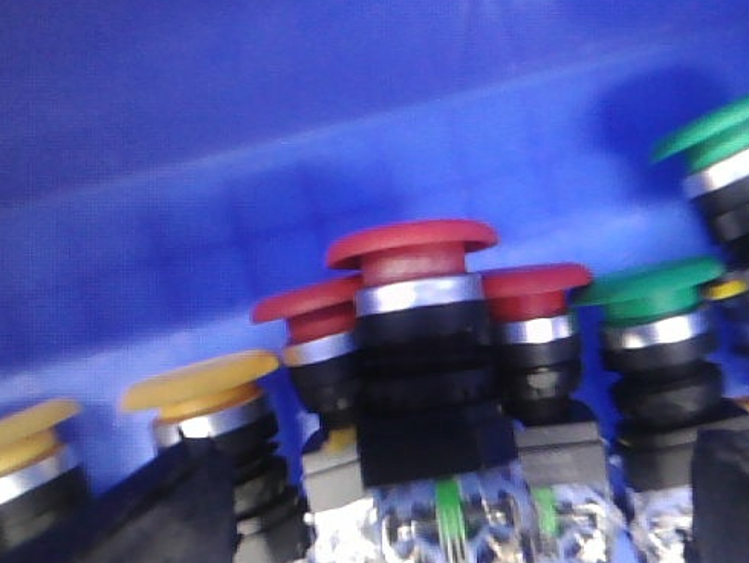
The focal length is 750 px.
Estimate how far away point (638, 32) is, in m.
0.192
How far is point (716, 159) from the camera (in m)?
0.177
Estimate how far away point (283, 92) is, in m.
0.170
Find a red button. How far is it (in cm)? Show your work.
Location: (522, 292)
Opposite edges: (535, 265), (541, 317)
Apparent size = √((541 − 535)² + (317 − 265)²) = 52 px
True size ≈ 1.2 cm
Distance = focal length × true size ÷ apparent size = 750 × 1.2 ÷ 52 = 17.3 cm
